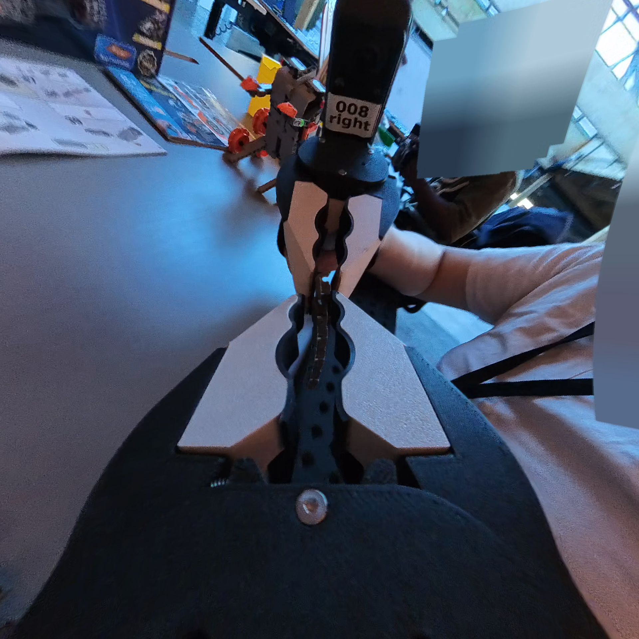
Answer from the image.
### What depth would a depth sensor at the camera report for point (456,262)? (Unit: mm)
419mm.

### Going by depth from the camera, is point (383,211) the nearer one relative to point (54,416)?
Nope.

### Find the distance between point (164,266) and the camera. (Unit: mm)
226mm.

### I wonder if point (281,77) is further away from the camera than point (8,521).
Yep.

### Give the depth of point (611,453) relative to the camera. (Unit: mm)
186mm.

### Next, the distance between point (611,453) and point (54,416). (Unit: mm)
343mm.

